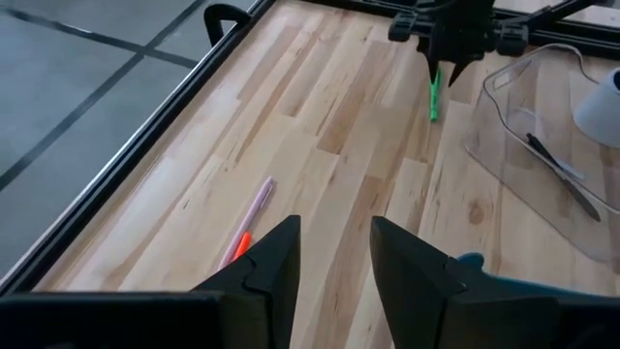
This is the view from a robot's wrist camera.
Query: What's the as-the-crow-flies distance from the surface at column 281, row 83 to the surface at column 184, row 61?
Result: approx. 1792 mm
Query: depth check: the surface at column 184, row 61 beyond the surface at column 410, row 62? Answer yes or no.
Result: yes
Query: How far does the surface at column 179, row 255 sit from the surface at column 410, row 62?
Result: approx. 503 mm
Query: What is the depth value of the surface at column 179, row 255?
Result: approx. 375 mm
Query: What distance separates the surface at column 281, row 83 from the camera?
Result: approx. 554 mm
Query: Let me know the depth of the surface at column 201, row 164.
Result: approx. 459 mm
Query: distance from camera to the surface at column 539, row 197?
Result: approx. 421 mm
